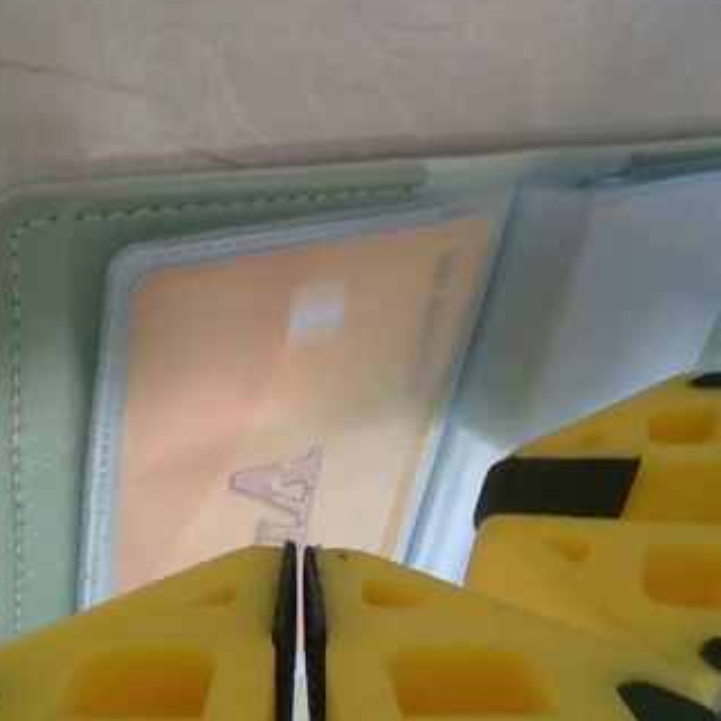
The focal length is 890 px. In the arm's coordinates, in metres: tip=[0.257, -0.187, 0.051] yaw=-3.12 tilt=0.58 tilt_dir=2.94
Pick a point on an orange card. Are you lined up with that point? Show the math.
Orange card: at (263, 369)
Where the gripper would land: (160, 408)
Gap right in the image ≈ 0.016 m
Gap up in the image ≈ 0.000 m
Image right, in the arm's axes = (cos(yaw), sin(yaw)) = (cos(-3.12), sin(-3.12)) = (-1.000, -0.022)
Image up, in the arm's axes = (-sin(yaw), cos(yaw)) = (0.022, -1.000)
Move = gap right × image right + gap up × image up = 0.016 × (-1.000, -0.022) + 0.000 × (0.022, -1.000) = (-0.016, 0.000) m
New position = tip + move = (0.257, -0.187) + (-0.016, 0.000) = (0.241, -0.187) m
Distance to move = √((-0.016)² + 0.000²) = 0.016 m
Lined up (within 0.02 m)? 0.016 < 0.02, so yes
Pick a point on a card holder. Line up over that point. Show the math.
Card holder: at (39, 391)
Where the gripper would land: (160, 408)
Gap right in the image ≈ -0.015 m
Gap up in the image ≈ 0.008 m
Image right, in the arm's axes = (cos(yaw), sin(yaw)) = (cos(-3.12), sin(-3.12)) = (-1.000, -0.022)
Image up, in the arm's axes = (-sin(yaw), cos(yaw)) = (0.022, -1.000)
Move = gap right × image right + gap up × image up = -0.015 × (-1.000, -0.022) + 0.008 × (0.022, -1.000) = (0.015, -0.008) m
New position = tip + move = (0.257, -0.187) + (0.015, -0.008) = (0.272, -0.195) m
Distance to move = √(0.015² + (-0.008)²) = 0.017 m
Lined up before the move (within 0.02 m)? 0.017 < 0.02, so yes
